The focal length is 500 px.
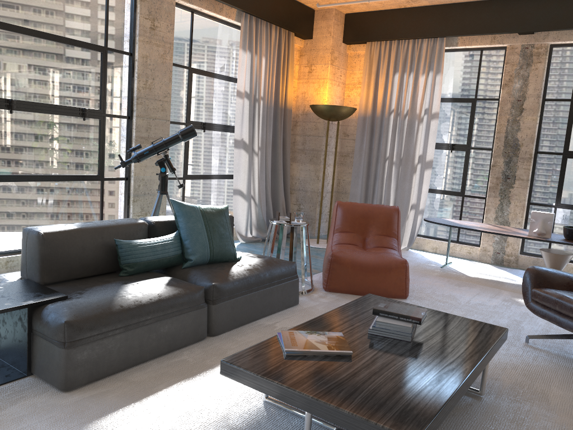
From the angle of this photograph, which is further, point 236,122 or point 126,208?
point 236,122

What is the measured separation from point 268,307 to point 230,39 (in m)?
3.76

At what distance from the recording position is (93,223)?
3.18 metres

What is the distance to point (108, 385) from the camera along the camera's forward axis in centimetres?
251

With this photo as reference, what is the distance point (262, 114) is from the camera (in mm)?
6432

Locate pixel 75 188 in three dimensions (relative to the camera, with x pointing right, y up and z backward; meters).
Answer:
(-1.99, 0.25, -4.68)

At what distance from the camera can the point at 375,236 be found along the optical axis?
493 centimetres

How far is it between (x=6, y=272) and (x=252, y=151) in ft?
10.5

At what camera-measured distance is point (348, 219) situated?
4969 millimetres

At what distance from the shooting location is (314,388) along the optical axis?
6.54 ft

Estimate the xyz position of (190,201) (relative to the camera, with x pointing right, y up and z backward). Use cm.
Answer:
(-115, 16, -593)

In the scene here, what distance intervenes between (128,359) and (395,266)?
8.24ft

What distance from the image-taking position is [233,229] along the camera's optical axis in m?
4.10

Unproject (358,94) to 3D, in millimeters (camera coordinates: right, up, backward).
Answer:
(1052, 1756, -7260)

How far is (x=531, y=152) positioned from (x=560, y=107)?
0.60 m

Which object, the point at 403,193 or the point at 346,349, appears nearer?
the point at 346,349

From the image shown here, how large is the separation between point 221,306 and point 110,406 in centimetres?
106

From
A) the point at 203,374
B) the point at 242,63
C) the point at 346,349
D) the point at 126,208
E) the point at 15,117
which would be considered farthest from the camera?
the point at 242,63

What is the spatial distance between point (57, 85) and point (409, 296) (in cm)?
368

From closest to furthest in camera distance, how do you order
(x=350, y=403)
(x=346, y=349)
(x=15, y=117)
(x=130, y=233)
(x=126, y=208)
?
(x=350, y=403) < (x=346, y=349) < (x=130, y=233) < (x=15, y=117) < (x=126, y=208)

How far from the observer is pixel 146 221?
353 centimetres

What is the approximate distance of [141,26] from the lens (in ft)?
16.2

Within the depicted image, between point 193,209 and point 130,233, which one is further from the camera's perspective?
point 193,209
